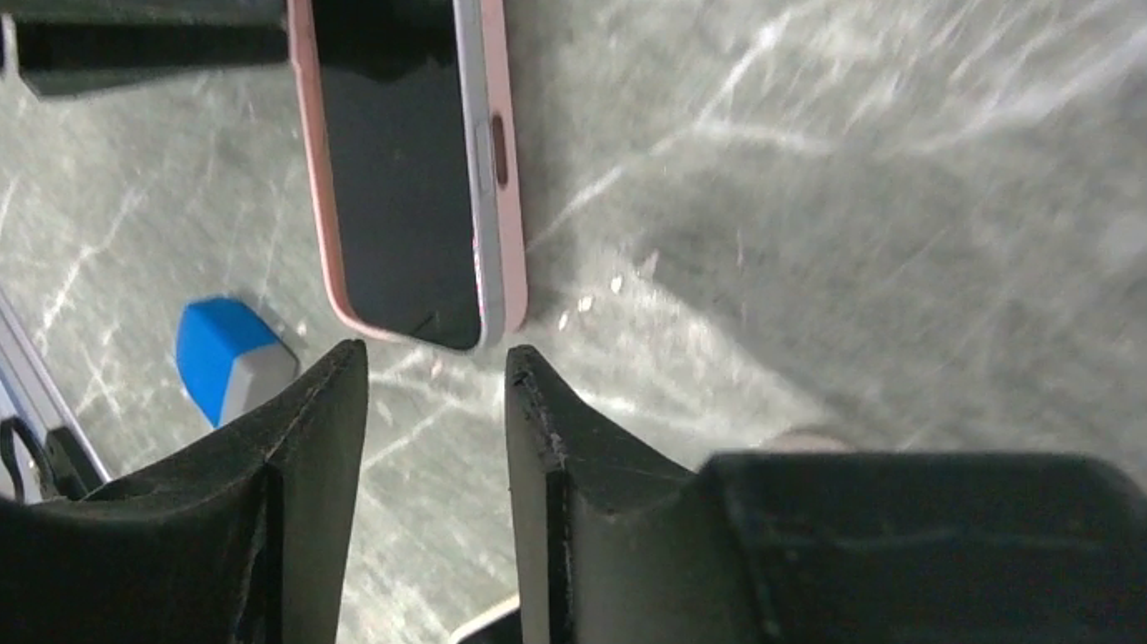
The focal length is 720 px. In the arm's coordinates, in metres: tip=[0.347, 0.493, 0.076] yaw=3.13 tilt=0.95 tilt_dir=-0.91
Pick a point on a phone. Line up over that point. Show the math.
Phone: at (397, 27)
Where the gripper would land: (584, 308)
Offset right in the picture ~ -0.049 m
Offset up in the picture ~ 0.073 m
Picture right, in the arm's axes = (cos(yaw), sin(yaw)) = (cos(3.13), sin(3.13)) = (-1.000, 0.012)
Picture up, in the arm's axes = (-sin(yaw), cos(yaw)) = (-0.012, -1.000)
Move = offset right * picture right + offset up * picture up = -0.049 * (-1.000, 0.012) + 0.073 * (-0.012, -1.000) = (0.048, -0.074) m
New position = tip + move = (0.347, 0.493) + (0.048, -0.074) = (0.395, 0.419) m
Length of the move = sqrt(0.048**2 + (-0.074)**2) = 0.088 m
Lined up before moving (within 0.02 m)? 0.088 >= 0.02, so no
